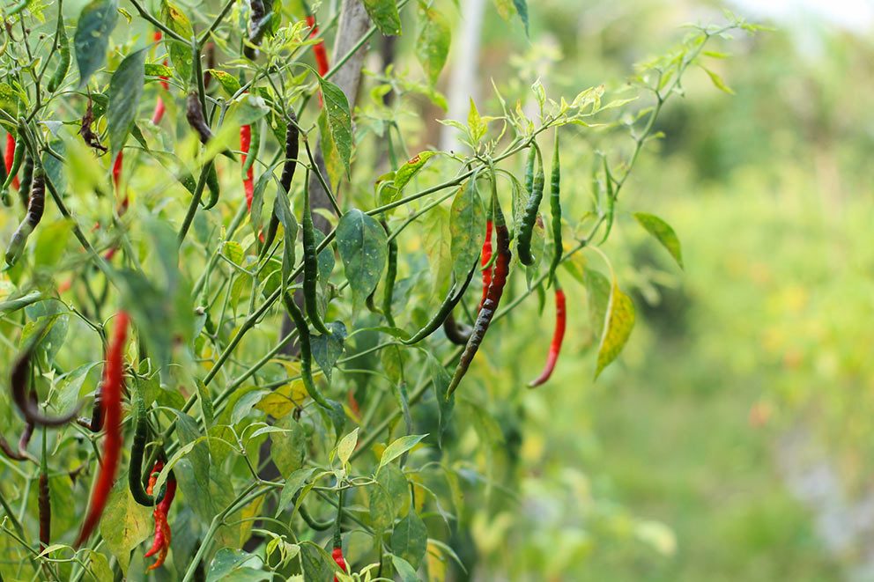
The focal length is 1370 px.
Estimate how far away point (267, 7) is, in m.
0.941
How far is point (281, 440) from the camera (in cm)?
98.9
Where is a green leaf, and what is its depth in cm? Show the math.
Location: (125, 98)
Endpoints: (112, 158), (137, 50)
Size in the image = √((137 − 112)² + (158 − 50)²) = 111 px
Actual size ≈ 6.6 cm
Depth = focal length × actual size / size in the image = 1370 × 6.6 / 111 = 81.5 cm
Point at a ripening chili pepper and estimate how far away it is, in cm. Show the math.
Location: (111, 427)
Endpoints: (77, 547), (123, 313)
Size in the image = √((123 − 77)² + (547 − 313)²) = 238 px
Actual size ≈ 12.2 cm
Depth = focal length × actual size / size in the image = 1370 × 12.2 / 238 = 70.2 cm
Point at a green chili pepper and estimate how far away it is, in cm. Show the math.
Location: (311, 267)
Endpoints: (304, 182), (316, 330)
Size in the image = √((316 − 304)² + (330 − 182)²) = 148 px
Actual size ≈ 9.6 cm
Depth = focal length × actual size / size in the image = 1370 × 9.6 / 148 = 88.9 cm
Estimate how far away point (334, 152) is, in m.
0.954
